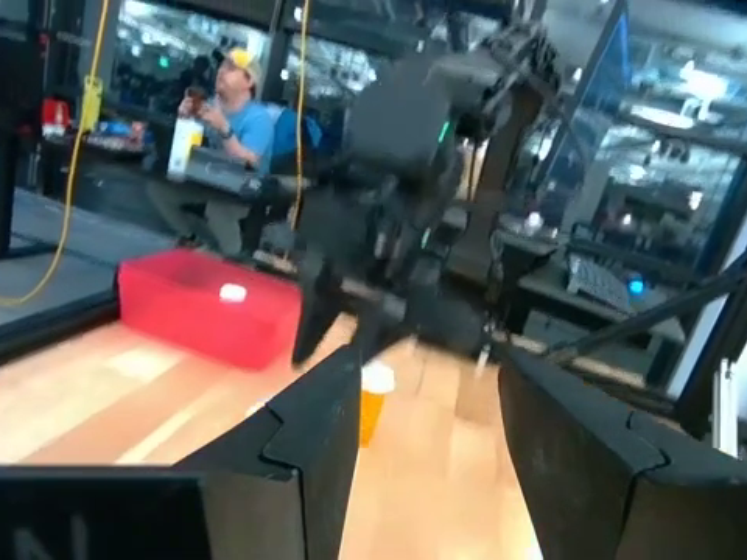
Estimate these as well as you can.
From the viewpoint of this photo, the white cap near (375, 380) is forty-five centimetres away.
For alignment with the white cap near (375, 380), the direction of travel is left.
